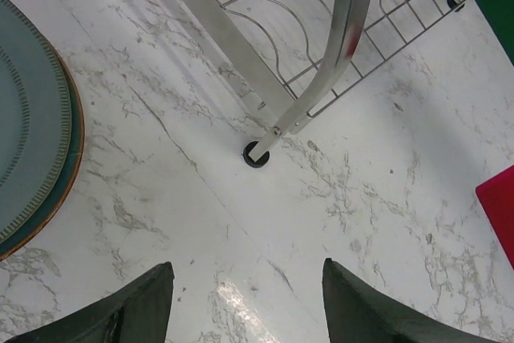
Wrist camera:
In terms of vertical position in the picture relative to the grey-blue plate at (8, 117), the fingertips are further down.
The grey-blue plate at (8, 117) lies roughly 21.3 cm from the fingertips.
